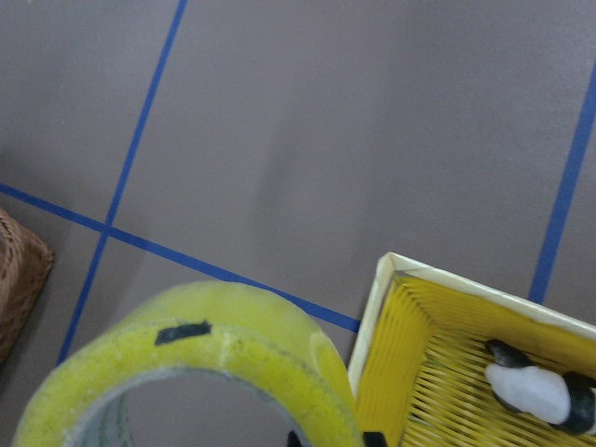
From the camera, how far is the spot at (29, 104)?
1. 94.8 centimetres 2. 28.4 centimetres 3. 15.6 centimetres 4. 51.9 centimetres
4. 51.9 centimetres
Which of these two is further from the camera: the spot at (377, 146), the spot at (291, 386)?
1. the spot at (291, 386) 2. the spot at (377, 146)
2. the spot at (377, 146)
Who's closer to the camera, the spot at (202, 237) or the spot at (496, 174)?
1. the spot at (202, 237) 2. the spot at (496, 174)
2. the spot at (496, 174)
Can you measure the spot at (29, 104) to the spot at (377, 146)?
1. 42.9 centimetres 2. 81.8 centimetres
1. 42.9 centimetres
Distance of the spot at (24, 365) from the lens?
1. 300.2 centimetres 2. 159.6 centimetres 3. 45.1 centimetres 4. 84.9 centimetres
3. 45.1 centimetres
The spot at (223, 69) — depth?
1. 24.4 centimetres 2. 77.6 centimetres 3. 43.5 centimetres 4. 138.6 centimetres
3. 43.5 centimetres
